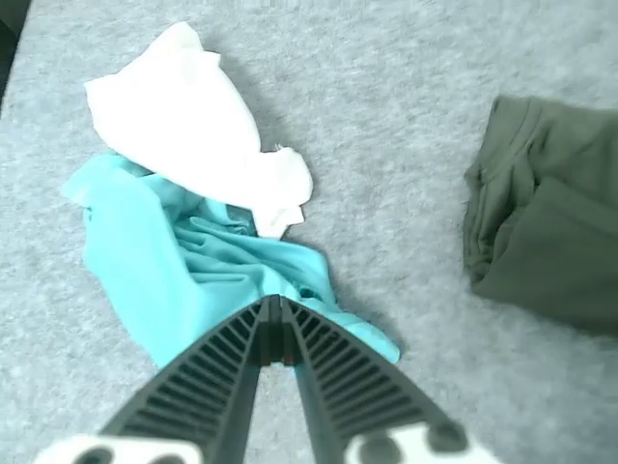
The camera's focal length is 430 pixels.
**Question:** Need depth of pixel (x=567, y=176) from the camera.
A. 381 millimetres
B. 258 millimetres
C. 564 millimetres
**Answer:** B.

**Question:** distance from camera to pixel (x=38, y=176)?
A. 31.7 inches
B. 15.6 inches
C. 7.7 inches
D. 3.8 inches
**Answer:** B.

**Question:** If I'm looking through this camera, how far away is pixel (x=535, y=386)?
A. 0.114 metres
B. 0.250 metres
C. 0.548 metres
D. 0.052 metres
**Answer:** B.

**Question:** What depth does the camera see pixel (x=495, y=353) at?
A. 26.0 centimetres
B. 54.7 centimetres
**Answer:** A.

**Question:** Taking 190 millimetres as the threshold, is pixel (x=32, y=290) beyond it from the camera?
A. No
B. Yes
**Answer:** B.

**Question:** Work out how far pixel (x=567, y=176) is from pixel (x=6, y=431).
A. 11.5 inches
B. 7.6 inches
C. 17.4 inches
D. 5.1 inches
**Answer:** C.

